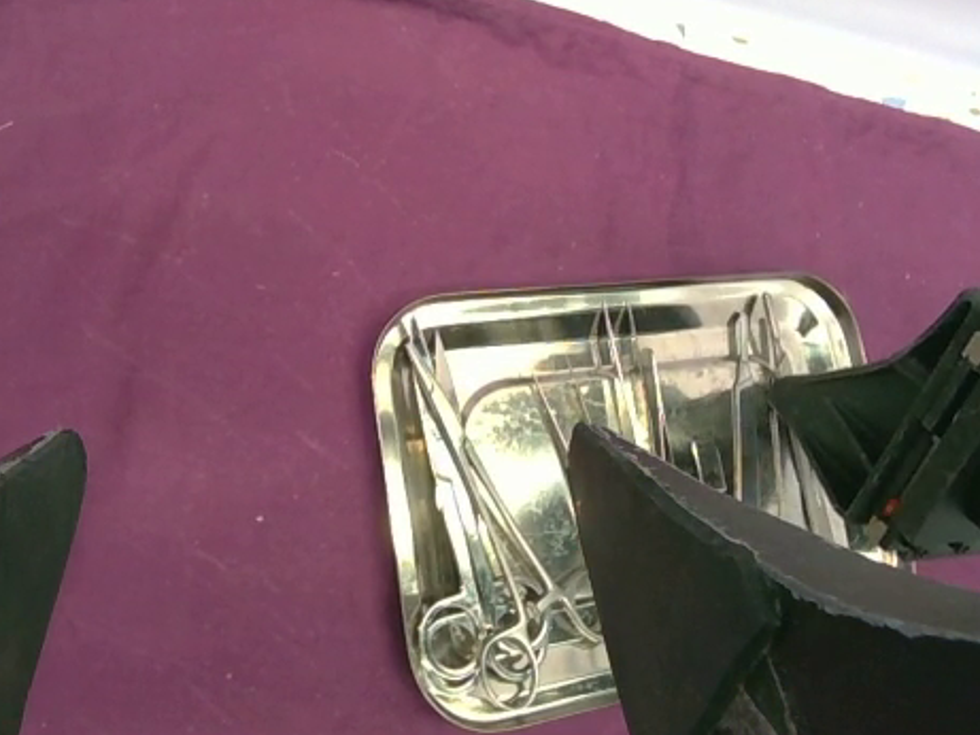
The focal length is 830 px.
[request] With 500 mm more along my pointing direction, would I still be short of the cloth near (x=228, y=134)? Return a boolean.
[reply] false
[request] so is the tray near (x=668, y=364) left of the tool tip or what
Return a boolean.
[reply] false
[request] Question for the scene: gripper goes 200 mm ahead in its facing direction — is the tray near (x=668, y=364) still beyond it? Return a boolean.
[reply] false
